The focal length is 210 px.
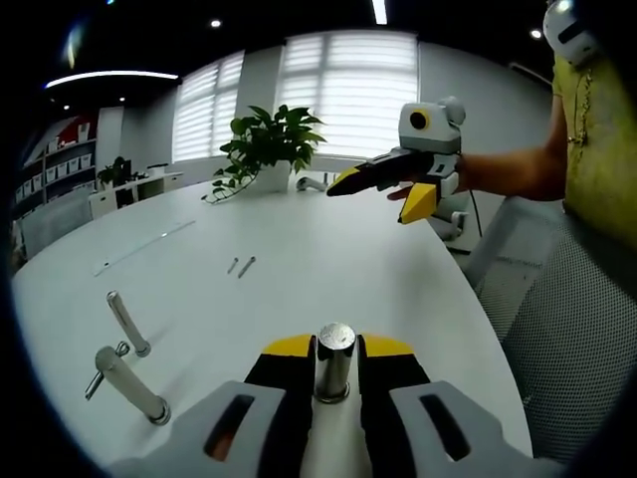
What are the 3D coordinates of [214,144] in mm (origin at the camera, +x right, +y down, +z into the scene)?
(-1856, -1522, 2633)

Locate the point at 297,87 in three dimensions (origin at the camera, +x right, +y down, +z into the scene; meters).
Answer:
(-0.452, -1.909, 2.039)

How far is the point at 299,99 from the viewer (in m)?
2.094

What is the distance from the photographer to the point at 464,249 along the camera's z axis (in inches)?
85.91

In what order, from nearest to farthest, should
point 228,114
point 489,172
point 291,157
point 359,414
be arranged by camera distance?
point 359,414 < point 489,172 < point 291,157 < point 228,114

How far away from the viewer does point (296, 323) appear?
0.187 meters

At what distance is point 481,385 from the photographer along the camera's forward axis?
0.113 metres

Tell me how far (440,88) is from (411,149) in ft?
7.764

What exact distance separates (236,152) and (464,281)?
745mm

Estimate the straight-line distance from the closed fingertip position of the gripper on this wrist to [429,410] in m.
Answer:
0.076

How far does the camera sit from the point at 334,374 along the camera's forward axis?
0.101m

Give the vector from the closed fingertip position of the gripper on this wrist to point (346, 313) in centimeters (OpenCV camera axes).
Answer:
(1.0, 1.3, 9.1)

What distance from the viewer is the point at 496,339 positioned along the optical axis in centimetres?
16.0

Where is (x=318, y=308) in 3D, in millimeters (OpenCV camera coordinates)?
(-16, 68, 210)

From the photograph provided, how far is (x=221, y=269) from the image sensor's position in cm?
25.7

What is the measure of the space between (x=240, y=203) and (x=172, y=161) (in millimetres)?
3918

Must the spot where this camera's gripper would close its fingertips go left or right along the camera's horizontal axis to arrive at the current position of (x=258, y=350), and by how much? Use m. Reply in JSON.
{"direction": "left", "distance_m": 0.067}

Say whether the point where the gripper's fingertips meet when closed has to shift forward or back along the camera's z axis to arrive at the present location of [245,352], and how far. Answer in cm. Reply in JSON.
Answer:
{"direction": "forward", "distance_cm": 3.1}

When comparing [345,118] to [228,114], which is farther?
[228,114]

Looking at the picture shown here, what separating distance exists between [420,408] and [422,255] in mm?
332

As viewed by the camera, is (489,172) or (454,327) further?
(489,172)

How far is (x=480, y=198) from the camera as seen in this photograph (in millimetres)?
1914

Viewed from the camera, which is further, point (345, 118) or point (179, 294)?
point (345, 118)

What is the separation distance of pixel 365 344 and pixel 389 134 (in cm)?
237.1

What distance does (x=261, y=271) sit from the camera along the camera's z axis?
0.870ft

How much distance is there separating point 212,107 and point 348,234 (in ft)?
11.535

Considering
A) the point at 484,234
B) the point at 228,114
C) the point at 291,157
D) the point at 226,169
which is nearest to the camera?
the point at 484,234
